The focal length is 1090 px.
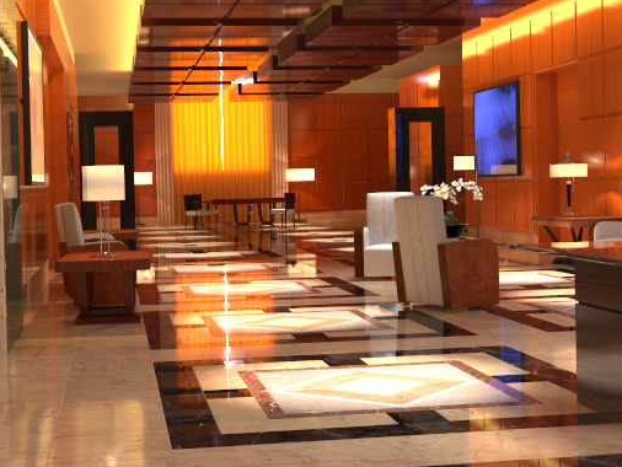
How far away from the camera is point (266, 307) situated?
9642 mm

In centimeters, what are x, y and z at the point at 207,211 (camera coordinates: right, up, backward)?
(-257, 53, -2684)

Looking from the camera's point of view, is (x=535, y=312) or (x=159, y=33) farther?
(x=159, y=33)

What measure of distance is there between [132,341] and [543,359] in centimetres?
289

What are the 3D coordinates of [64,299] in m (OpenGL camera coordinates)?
(-2.44, -0.65, -10.74)

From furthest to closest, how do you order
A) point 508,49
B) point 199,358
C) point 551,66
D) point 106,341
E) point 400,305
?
point 508,49 > point 551,66 > point 400,305 > point 106,341 > point 199,358

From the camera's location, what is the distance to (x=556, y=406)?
5266 millimetres

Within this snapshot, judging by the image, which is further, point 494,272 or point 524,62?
point 524,62

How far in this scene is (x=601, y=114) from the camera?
13.9m

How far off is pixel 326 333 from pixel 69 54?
48.6ft

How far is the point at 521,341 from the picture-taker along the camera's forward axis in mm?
7382

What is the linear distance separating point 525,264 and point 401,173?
7136 mm

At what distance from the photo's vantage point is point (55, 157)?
48.8 feet

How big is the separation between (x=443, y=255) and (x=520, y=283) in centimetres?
279

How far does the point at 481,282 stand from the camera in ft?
29.8

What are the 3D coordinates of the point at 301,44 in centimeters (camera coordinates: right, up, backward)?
(-15, 313, -1796)

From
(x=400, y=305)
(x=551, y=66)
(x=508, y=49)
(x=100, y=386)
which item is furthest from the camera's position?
(x=508, y=49)

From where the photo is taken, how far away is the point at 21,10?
9608 mm

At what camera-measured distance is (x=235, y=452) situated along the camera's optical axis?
4.46 metres

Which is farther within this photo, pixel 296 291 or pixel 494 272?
pixel 296 291

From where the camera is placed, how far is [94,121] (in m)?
19.7

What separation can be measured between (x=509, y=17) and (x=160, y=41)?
17.8 ft

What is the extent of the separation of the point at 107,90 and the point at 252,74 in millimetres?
8680
